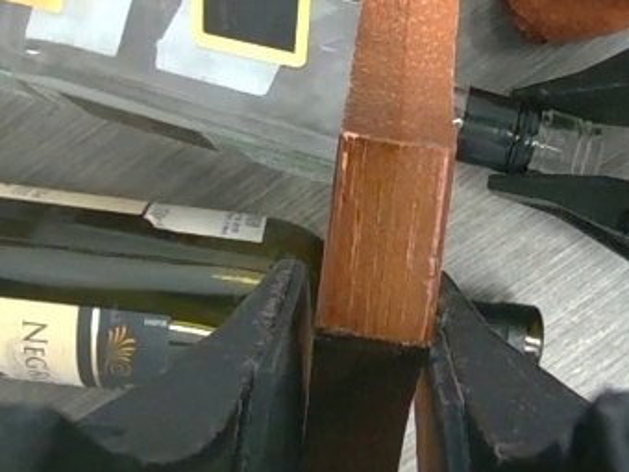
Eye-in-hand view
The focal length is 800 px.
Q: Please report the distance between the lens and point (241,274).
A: 29.4 cm
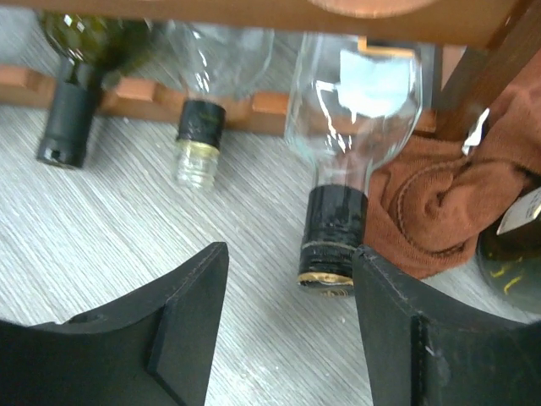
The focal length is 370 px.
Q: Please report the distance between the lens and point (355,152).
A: 17.5 cm
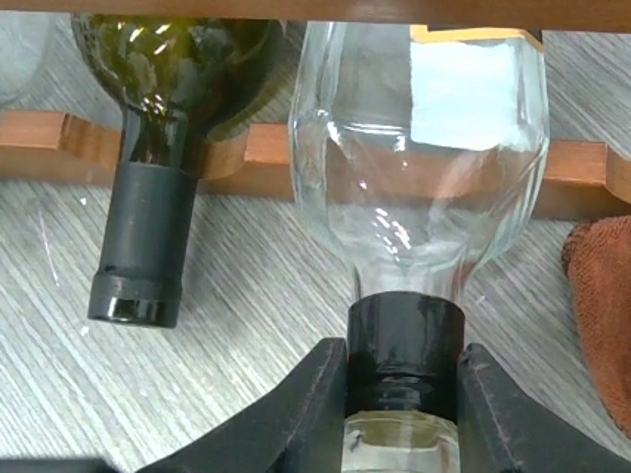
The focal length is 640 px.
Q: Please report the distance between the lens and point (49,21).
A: 30.2 cm
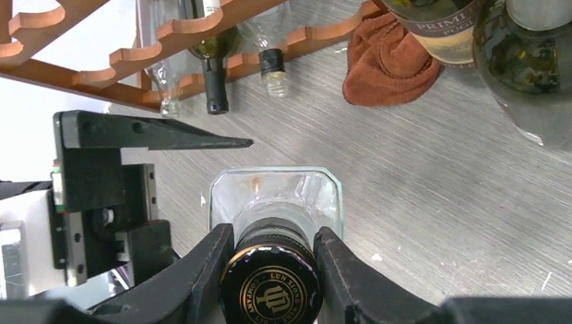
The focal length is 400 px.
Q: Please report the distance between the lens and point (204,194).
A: 59.3 cm
